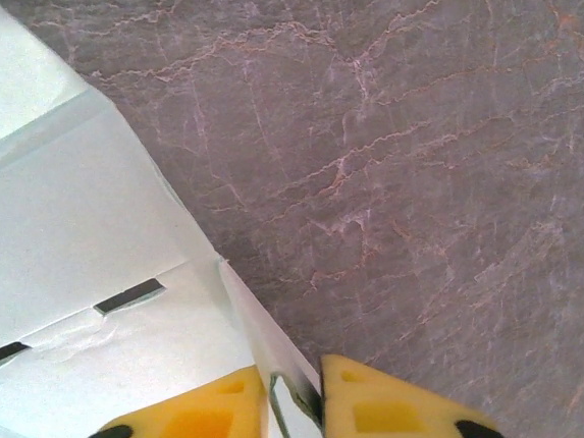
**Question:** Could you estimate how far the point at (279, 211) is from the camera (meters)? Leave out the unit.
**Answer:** 0.181

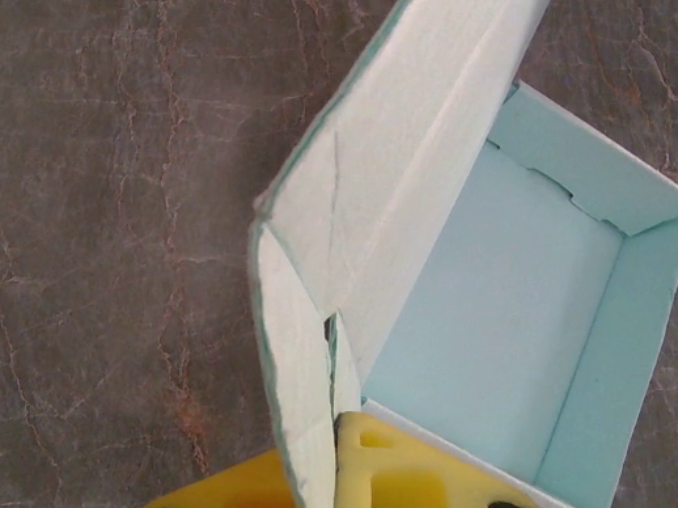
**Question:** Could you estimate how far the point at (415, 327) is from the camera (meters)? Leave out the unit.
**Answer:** 0.223

